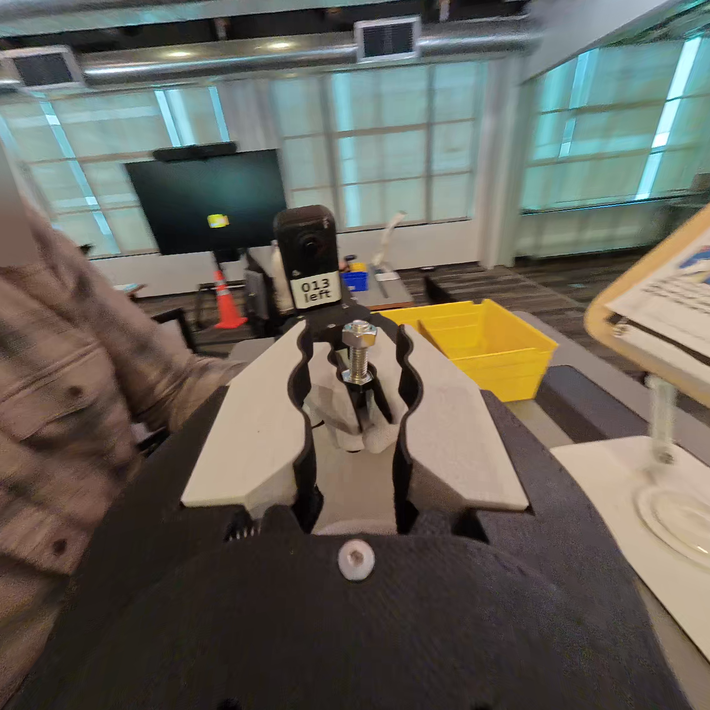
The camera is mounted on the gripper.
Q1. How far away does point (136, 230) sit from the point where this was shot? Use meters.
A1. roughly 4.82 meters

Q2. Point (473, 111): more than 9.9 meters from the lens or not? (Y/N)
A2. N

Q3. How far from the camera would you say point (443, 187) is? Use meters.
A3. roughly 4.87 meters

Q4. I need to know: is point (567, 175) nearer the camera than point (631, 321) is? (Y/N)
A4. N

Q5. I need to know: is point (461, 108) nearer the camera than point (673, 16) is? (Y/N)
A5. N

